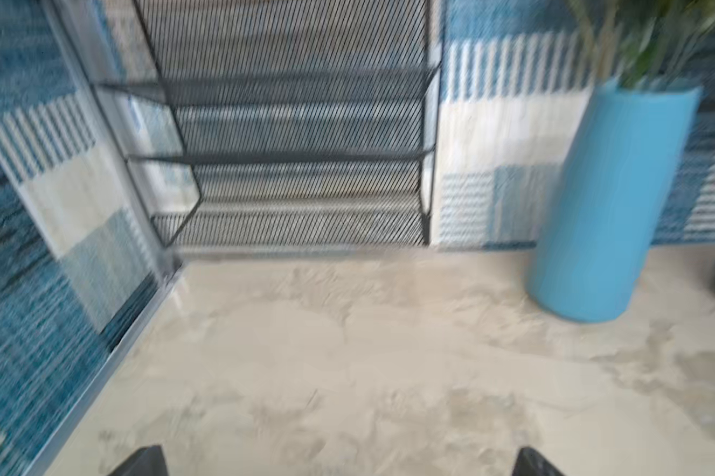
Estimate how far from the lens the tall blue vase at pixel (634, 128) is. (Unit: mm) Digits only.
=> 291
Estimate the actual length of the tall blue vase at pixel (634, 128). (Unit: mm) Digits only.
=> 208
